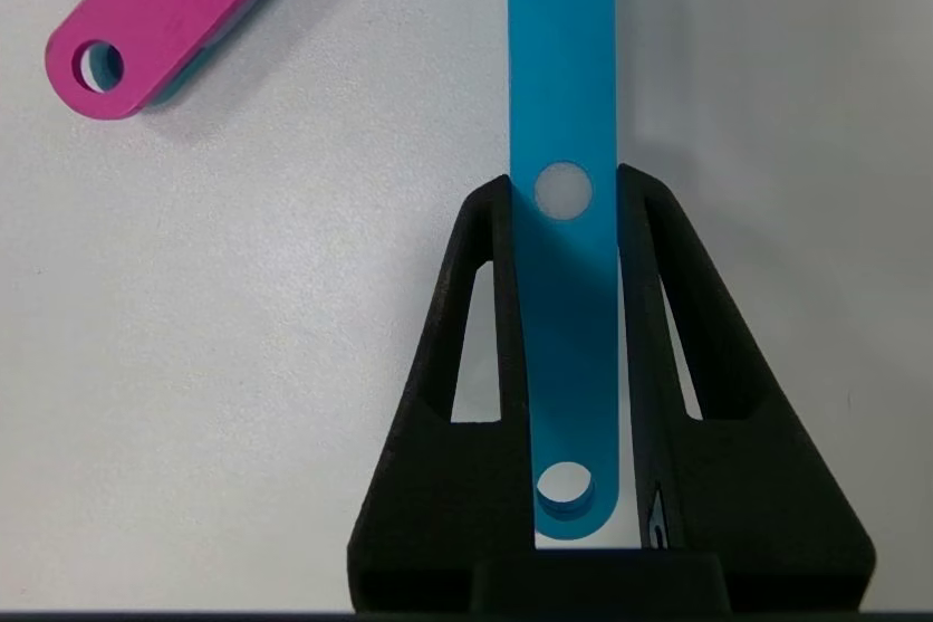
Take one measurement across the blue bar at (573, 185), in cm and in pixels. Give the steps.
True size: about 1.8 cm
Edge pixels: (513, 187), (616, 185)
Size in the image = sqrt((616 - 513)^2 + (187 - 185)^2) = 103 px
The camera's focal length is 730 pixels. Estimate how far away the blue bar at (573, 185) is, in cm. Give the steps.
Distance = focal length * true size / size in the image = 730 * 1.8 / 103 = 12.8 cm
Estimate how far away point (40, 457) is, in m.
0.15
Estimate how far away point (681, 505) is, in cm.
7.6
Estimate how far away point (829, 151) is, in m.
0.15
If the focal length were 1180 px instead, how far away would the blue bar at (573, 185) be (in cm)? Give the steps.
Distance = focal length * true size / size in the image = 1180 * 1.8 / 103 = 20.6 cm
